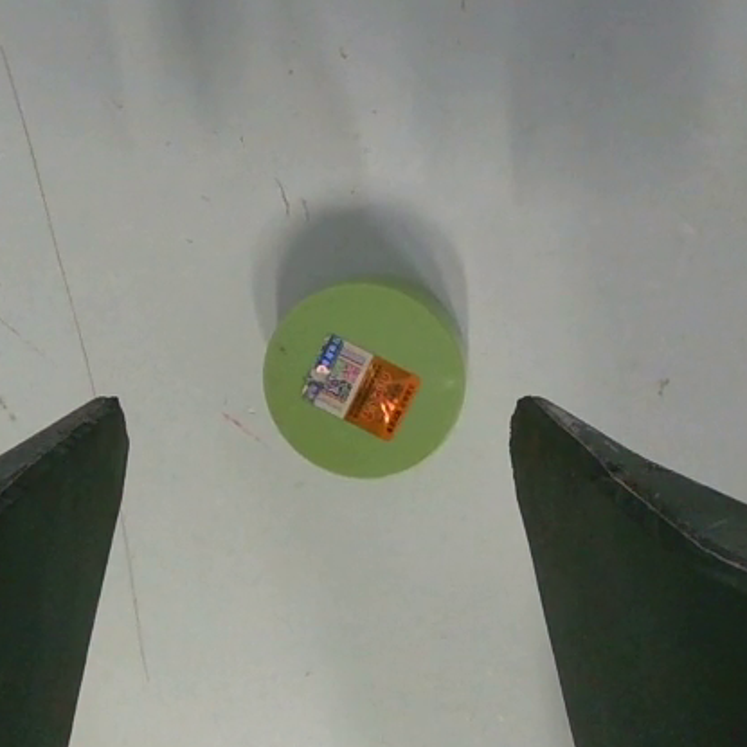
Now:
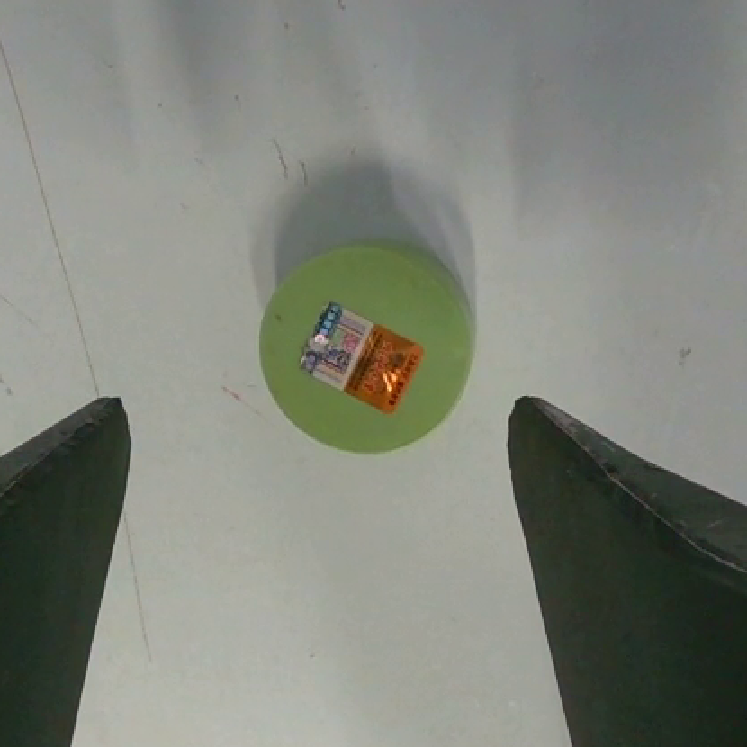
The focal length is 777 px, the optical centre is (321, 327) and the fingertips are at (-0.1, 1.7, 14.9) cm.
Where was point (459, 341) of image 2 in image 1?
[453, 371]
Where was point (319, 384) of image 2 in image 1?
[320, 412]
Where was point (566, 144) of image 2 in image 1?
[554, 159]
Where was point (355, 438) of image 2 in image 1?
[353, 464]
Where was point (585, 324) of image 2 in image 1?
[572, 354]
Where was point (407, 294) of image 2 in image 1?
[404, 327]
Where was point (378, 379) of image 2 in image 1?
[376, 408]
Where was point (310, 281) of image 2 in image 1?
[312, 315]
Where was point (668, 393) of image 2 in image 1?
[650, 423]
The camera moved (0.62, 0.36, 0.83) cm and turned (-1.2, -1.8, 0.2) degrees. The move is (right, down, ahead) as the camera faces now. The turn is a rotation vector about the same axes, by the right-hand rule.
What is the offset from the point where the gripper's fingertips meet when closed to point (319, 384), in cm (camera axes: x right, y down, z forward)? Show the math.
In image 1: (320, 412)
Lens distortion: small
Without the rotation = (320, 412) rotated by (1.2, 1.8, -0.2) degrees = (345, 396)
Parallax in x = 345 - 319 = 26 px
Pixels from centre = 345 - 321 = 24 px
Depth = (focal length * move right - pixels from centre * move ahead) / parallax = (777 * 0.62 - 24 * 0.83) / 26 = (481.74 - 19.92) / 26 = 461.82 / 26 = 17.8 cm
Right of the camera = (x - centre x) * depth / focal length = (319 - 321) * 17.8 / 777 = 0.0 cm
Down from the camera = (y - centre y) * depth / focal length = (384 - 327) * 17.8 / 777 = 1.3 cm
From the fingertips = (right, down, depth) - fingertips = (0.0, 1.3, 17.8) - (-0.1, 1.7, 14.9) = (0.1, -0.4, 2.9) cm
If I closed now, would that point be between the fingertips? no
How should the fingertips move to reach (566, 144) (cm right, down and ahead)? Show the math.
In image 1: (554, 159)
Lens distortion: small
Without the rotation = (554, 159) rotated by (1.2, 1.8, -0.2) degrees = (581, 139)
Parallax in x = 581 - 566 = 15 px
Pixels from centre = 581 - 321 = 260 px
Depth = (focal length * move right - pixels from centre * move ahead) / parallax = (777 * 0.62 - 260 * 0.83) / 15 = (481.74 - 215.8) / 15 = 265.94 / 15 = 17.7 cm
Right of the camera = (x - centre x) * depth / focal length = (566 - 321) * 17.7 / 777 = 5.6 cm
Down from the camera = (y - centre y) * depth / focal length = (144 - 327) * 17.7 / 777 = -4.2 cm
From the fingertips = (right, down, depth) - fingertips = (5.6, -4.2, 17.7) - (-0.1, 1.7, 14.9) = (5.7, -5.9, 2.8) cm
If I closed now, would that point be between the fingertips? no
